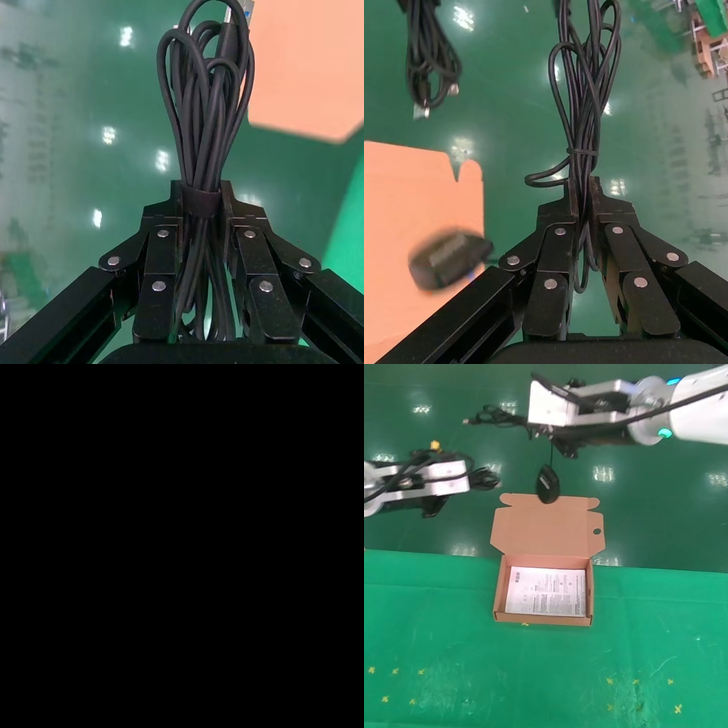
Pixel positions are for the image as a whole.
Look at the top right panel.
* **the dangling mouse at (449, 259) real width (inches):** 3
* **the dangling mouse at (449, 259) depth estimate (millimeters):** 555
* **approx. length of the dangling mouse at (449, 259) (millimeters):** 143
